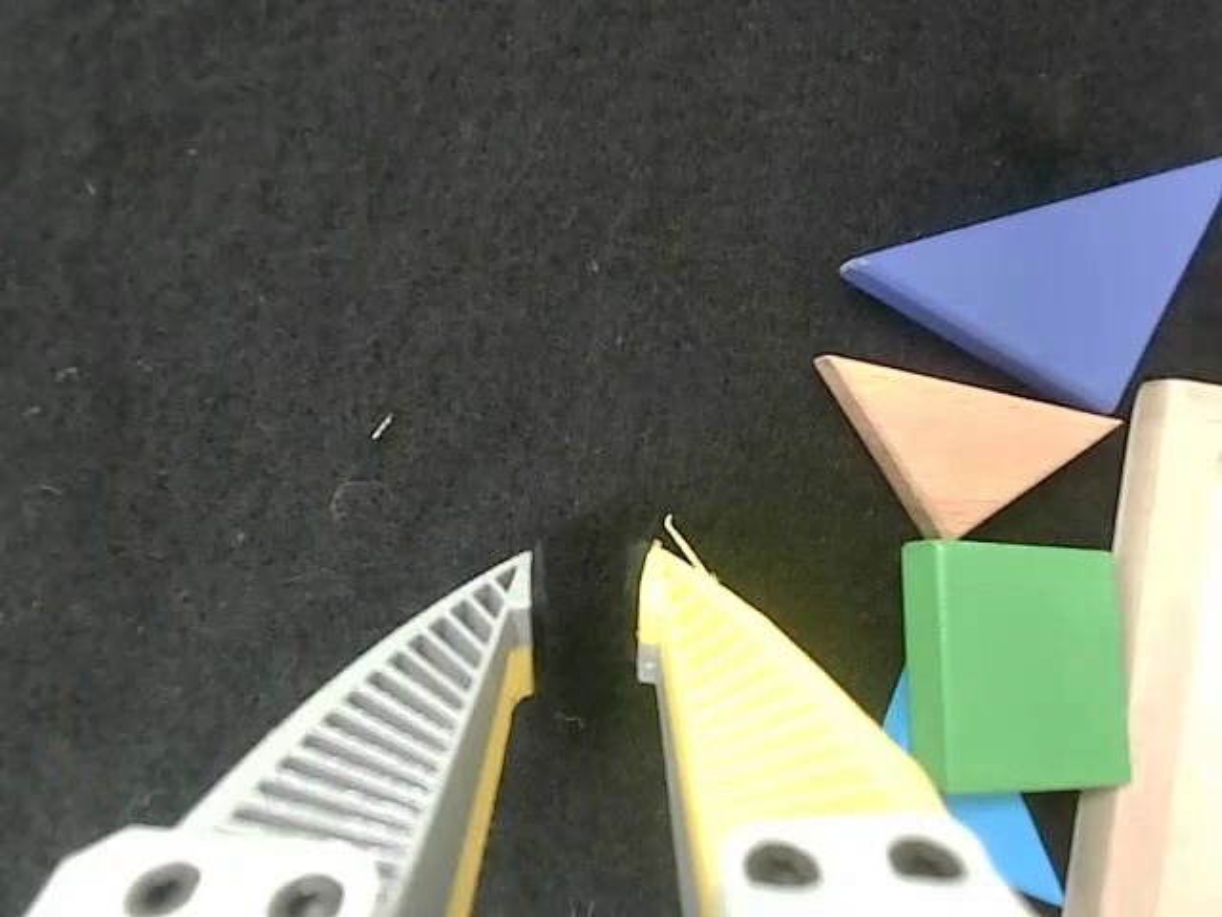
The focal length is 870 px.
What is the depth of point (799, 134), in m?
0.140
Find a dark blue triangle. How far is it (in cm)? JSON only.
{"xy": [1053, 289], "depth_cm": 13.7}
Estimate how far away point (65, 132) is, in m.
0.133
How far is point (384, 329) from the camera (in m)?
0.135
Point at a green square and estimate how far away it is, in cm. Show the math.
Pixel: (1012, 660)
Edges: (1007, 544), (1019, 791)
Span in the image = sqrt((1019 - 1007)**2 + (791 - 544)**2) = 247 px
Actual span ~ 3.6 cm
Distance = focal length * actual span / span in the image = 870 * 3.6 / 247 = 12.7 cm
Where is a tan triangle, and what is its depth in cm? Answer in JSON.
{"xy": [955, 442], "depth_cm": 13.3}
